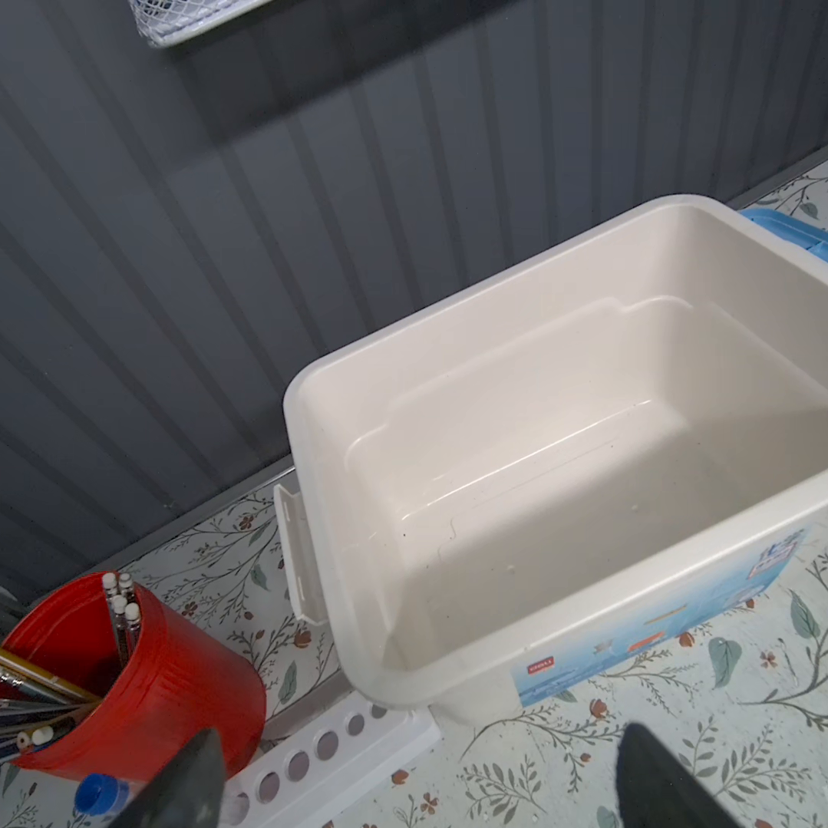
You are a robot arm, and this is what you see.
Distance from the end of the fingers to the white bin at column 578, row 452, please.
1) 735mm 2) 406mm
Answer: 2
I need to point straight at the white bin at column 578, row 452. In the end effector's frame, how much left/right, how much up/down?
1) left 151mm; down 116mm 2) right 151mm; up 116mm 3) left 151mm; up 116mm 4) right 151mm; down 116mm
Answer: 4
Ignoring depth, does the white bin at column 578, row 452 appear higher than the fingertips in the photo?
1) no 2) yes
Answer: 2
